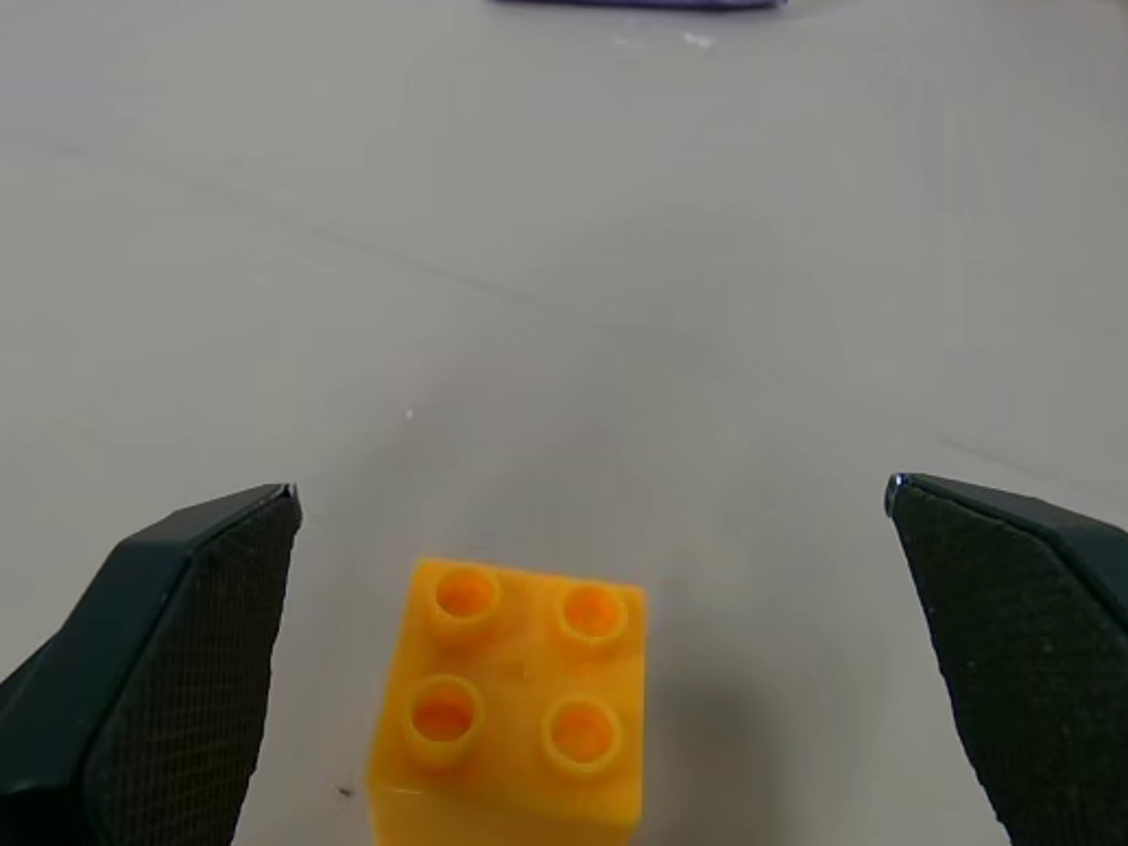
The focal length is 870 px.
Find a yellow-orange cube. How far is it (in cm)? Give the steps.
Position in the image: (511, 724)
Edges: (381, 715), (644, 751)
Size in pixels = sqrt((644 - 381)^2 + (751 - 715)^2) = 265 px
Actual size ≈ 3.4 cm
Depth = focal length * actual size / size in pixels = 870 * 3.4 / 265 = 11.2 cm
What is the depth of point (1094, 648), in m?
0.07
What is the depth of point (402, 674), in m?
0.11
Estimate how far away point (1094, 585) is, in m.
0.07
